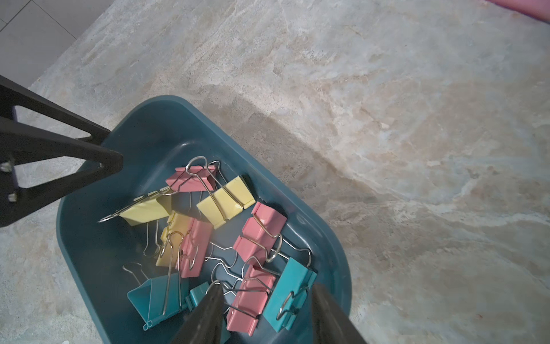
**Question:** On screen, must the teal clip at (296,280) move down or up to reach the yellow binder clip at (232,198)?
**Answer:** Up

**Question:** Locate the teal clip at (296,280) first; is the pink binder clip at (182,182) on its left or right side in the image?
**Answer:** Left

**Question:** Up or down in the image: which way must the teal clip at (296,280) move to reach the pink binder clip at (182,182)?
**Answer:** Up

